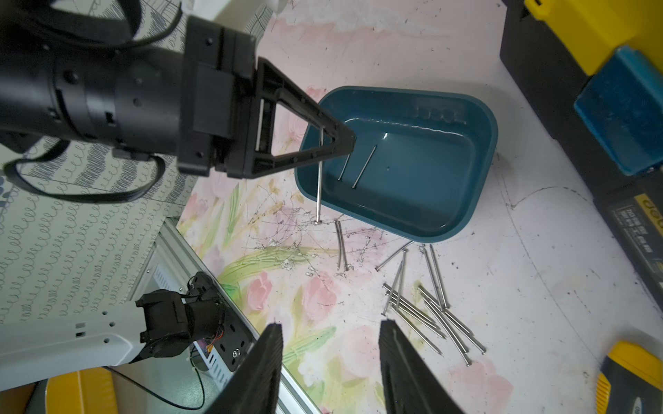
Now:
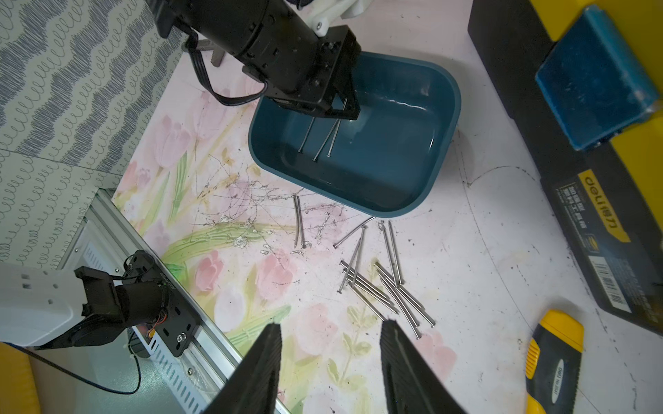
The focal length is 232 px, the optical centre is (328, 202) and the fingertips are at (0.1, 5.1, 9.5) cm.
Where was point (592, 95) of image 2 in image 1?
[636, 125]
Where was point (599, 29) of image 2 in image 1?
[633, 68]
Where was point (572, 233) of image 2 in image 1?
[636, 257]
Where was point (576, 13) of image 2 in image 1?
[608, 53]
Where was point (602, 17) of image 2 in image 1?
[635, 56]
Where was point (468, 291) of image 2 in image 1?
[520, 317]
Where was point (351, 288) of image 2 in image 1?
[395, 311]
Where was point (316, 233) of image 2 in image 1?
[358, 256]
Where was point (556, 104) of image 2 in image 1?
[599, 131]
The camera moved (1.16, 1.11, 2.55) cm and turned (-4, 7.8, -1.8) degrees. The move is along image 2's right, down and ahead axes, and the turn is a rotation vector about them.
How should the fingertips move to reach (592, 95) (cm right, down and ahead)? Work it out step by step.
Same point in image 1: (636, 125)
Lens distortion: small
Without the rotation = (636, 125) rotated by (4, -7.8, 1.8) degrees = (569, 128)
Shift in y = 128 - 95 = 33 px
Pixels from centre = 128 - 202 = -74 px
Depth = (focal length · move down - pixels from centre · move ahead) / shift = (232 · 1.11 - (-74) · 2.55) / 33 = (257.52 - (-188.7)) / 33 = 446.22 / 33 = 13.5 cm
Right of the camera ≈ 15.4 cm
Down from the camera ≈ -5.8 cm
From the fingertips = (right, down, depth) - fingertips = (15.4, -5.8, 13.5) - (0.1, 5.1, 9.5) = (15.3, -10.9, 4.0) cm
Between the fingers? no
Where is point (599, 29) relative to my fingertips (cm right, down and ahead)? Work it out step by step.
Same point in image 1: (633, 68)
Lens distortion: small
Without the rotation = (633, 68) rotated by (4, -7.8, 1.8) degrees = (572, 76)
Shift in y = 76 - 29 = 47 px
Pixels from centre = 76 - 202 = -126 px
Depth = (focal length · move down - pixels from centre · move ahead) / shift = (232 · 1.11 - (-126) · 2.55) / 47 = (257.52 - (-321.3)) / 47 = 578.82 / 47 = 12.3 cm
Right of the camera ≈ 14.4 cm
Down from the camera ≈ -8.6 cm
From the fingertips = (right, down, depth) - fingertips = (14.4, -8.6, 12.3) - (0.1, 5.1, 9.5) = (14.3, -13.7, 2.8) cm
Between the fingers? no
